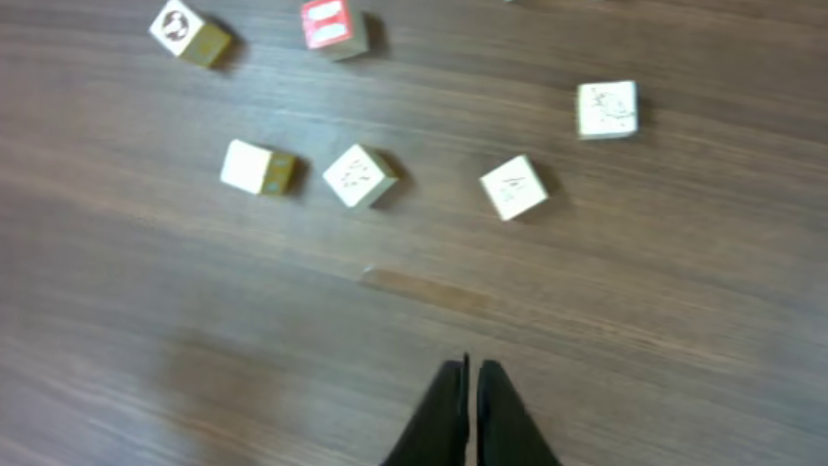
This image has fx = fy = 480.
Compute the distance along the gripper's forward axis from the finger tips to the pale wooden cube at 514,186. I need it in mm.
204 millimetres.
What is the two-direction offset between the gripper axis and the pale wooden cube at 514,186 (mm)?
Right: 25 millimetres, down: 42 millimetres.
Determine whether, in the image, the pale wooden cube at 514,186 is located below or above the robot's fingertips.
Above.
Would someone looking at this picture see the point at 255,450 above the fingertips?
No.
